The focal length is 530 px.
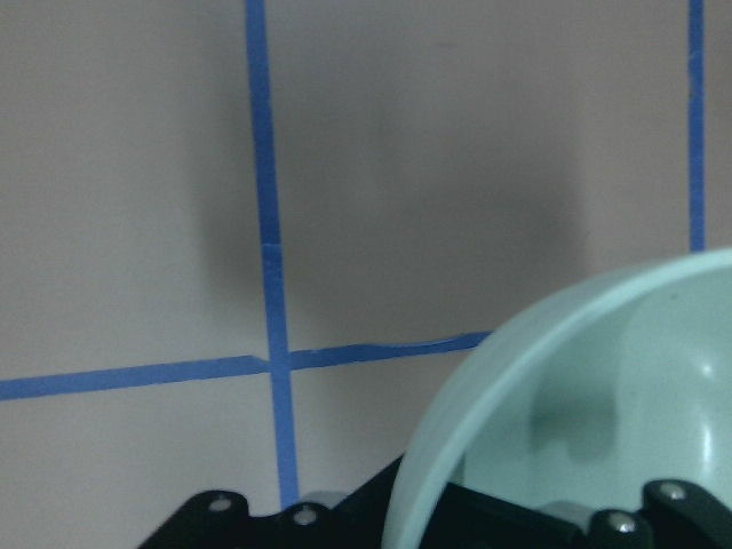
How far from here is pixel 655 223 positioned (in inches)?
11.86

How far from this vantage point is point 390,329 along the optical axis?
27.9 centimetres

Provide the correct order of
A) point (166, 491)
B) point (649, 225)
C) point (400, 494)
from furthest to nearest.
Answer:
point (649, 225), point (166, 491), point (400, 494)

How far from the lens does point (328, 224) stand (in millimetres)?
270

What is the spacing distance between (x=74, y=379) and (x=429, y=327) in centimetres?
17.7

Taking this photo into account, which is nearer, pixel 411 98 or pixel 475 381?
pixel 475 381

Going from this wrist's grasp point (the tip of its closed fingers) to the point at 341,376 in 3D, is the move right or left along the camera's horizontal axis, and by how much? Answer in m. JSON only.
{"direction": "left", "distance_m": 0.027}

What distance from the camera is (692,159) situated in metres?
0.302

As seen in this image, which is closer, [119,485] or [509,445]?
[509,445]

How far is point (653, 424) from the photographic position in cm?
15.8

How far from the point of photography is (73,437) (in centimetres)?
25.7

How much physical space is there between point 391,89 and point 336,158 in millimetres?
45

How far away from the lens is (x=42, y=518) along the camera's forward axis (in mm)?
257

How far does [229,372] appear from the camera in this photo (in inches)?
10.47

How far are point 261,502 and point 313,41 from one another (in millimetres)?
234

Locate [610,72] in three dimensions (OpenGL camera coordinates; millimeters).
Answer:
(131, 111, -289)

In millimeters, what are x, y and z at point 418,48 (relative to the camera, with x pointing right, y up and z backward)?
(25, 116, -270)

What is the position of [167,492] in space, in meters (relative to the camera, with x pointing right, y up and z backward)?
(-0.102, -0.109, -0.267)

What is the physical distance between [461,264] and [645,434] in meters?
0.140

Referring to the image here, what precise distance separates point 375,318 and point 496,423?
0.131 metres

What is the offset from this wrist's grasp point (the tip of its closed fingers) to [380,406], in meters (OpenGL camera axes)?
(-0.007, -0.011, -0.120)

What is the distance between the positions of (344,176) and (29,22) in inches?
6.26

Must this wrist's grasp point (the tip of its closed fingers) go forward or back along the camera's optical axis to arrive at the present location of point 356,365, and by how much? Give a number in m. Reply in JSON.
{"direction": "forward", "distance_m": 0.116}

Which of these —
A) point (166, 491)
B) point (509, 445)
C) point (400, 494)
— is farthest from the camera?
point (166, 491)

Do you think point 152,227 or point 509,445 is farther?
point 152,227

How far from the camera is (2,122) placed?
0.241 m

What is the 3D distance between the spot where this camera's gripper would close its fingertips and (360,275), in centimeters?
12.9
